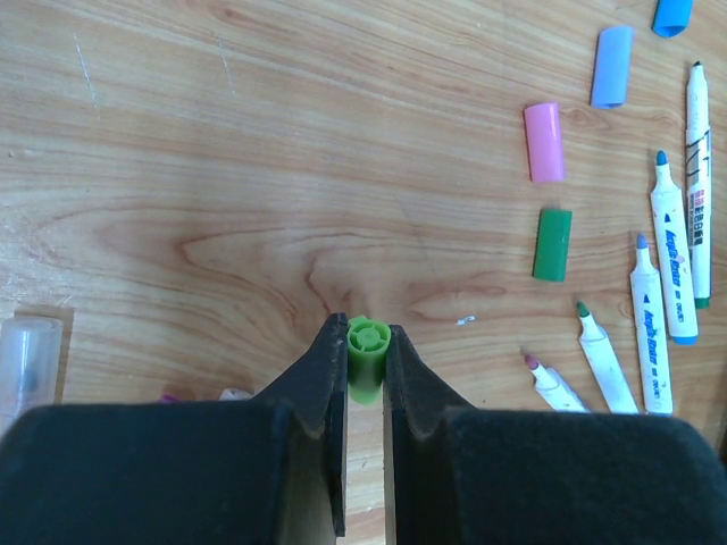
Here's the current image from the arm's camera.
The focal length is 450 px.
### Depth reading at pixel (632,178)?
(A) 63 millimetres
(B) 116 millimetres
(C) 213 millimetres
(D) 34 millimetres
C

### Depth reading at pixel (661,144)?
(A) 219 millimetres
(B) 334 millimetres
A

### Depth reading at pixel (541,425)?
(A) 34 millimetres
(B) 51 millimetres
A

